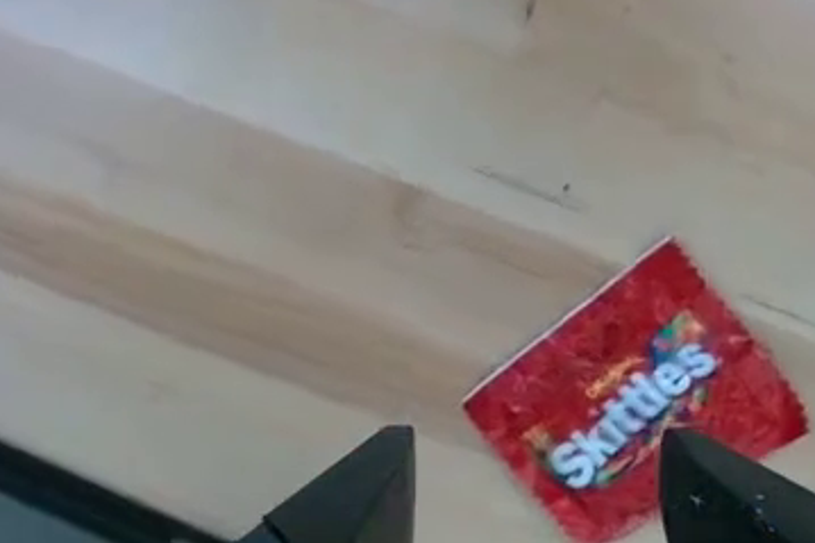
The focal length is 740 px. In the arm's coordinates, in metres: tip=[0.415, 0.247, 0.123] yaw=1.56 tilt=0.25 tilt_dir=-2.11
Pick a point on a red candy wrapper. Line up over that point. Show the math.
Red candy wrapper: pixel (650, 362)
Where the gripper would land: (608, 315)
Offset right in the image ≈ 0.013 m
Offset up in the image ≈ -0.014 m
Image right, in the arm's axes = (cos(yaw), sin(yaw)) = (cos(1.56), sin(1.56)) = (0.011, 1.000)
Image up, in the arm's axes = (-sin(yaw), cos(yaw)) = (-1.000, 0.011)
Move = offset right · image right + offset up · image up = 0.013 · (0.011, 1.000) + (-0.014) · (-1.000, 0.011) = (0.014, 0.013) m
Goal = tip + move = (0.415, 0.247) + (0.014, 0.013) = (0.429, 0.260) m
Distance to move = √(0.014² + 0.013²) = 0.019 m
Lined up before the move (within 0.02 m)? 0.019 < 0.02, so yes
